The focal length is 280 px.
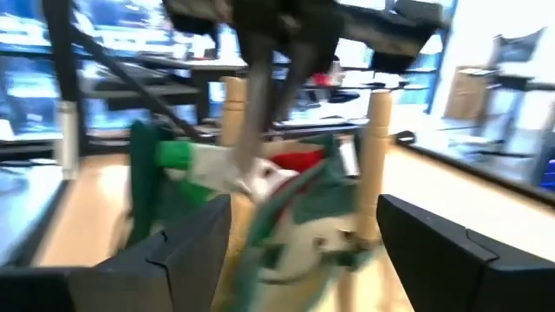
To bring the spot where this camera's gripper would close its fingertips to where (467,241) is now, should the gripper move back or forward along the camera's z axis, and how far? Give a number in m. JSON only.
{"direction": "back", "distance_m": 0.041}

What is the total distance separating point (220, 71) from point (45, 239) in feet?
2.840

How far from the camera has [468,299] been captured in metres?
0.063

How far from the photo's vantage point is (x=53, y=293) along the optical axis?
0.116 ft

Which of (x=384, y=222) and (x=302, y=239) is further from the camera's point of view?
(x=302, y=239)

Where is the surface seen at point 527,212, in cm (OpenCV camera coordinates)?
(40.6, 9.5, 46.4)

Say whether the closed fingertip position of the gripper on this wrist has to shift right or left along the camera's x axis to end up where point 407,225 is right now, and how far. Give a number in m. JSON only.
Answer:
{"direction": "right", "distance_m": 0.028}

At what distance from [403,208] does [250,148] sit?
101 millimetres

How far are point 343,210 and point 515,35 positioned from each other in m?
3.926

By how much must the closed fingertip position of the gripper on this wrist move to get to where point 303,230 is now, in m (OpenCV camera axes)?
(0.002, 0.028, 0.069)

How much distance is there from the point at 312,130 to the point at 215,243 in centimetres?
72.3

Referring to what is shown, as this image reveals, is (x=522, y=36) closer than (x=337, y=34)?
No

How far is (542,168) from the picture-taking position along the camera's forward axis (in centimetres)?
245.9

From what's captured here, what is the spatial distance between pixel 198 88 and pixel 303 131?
0.500 meters

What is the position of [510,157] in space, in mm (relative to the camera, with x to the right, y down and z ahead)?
(2579, 17, 3172)

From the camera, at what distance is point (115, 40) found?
2818 mm

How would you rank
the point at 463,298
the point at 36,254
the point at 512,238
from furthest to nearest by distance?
the point at 512,238, the point at 36,254, the point at 463,298

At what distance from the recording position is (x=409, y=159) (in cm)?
66.8

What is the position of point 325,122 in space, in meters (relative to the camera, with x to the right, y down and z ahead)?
(0.135, -0.106, 0.903)

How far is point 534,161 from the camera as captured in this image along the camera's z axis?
2.596m

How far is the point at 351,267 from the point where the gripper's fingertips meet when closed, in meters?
0.091

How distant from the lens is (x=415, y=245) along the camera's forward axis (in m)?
0.082

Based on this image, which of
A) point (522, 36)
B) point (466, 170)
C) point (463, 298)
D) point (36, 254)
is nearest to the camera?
point (463, 298)

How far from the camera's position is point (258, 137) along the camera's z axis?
0.554 ft

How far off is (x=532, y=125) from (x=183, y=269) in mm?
4255

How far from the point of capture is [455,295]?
67 millimetres

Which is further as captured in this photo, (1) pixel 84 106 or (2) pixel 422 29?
(1) pixel 84 106
